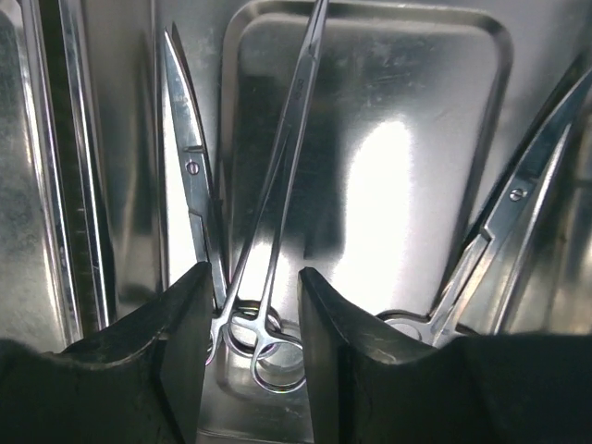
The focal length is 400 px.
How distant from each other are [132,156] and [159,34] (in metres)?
0.045

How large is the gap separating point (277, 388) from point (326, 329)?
122 mm

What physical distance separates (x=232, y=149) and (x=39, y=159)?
0.078m

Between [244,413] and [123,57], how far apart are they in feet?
0.562

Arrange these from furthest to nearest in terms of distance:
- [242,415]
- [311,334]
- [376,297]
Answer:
[242,415]
[376,297]
[311,334]

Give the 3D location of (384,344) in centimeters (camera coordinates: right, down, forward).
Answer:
(1.6, 2.3, 7.6)

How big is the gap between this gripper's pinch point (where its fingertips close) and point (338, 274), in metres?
0.039

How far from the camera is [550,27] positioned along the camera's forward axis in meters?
0.134

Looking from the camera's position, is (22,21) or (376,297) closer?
(22,21)

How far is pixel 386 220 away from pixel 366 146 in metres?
0.030

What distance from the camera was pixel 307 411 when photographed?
0.649ft

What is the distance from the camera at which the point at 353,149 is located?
5.88 inches

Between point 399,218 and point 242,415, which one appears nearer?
point 399,218

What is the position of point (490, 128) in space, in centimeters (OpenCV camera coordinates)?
(6.8, -3.3, 14.6)

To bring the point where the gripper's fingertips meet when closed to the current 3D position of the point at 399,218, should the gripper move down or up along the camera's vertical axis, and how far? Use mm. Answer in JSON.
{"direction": "up", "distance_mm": 21}

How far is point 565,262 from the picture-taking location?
0.521 feet

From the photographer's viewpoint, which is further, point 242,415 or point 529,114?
point 242,415

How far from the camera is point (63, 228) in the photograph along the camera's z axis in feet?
0.526

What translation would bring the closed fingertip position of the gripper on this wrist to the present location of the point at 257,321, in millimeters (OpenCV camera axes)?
(-1, 24, 27)

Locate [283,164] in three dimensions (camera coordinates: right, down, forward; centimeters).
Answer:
(-0.5, -2.2, 15.1)

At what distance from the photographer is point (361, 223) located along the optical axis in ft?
0.525

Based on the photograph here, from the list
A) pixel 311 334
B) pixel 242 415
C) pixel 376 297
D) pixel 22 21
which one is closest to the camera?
pixel 311 334

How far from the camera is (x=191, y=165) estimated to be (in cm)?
15.0

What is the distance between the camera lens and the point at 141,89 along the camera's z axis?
13.8 cm

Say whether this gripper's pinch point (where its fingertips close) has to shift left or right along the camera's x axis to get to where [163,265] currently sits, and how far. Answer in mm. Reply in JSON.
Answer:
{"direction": "left", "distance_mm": 40}

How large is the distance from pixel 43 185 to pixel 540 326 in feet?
0.687

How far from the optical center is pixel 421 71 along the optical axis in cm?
14.0
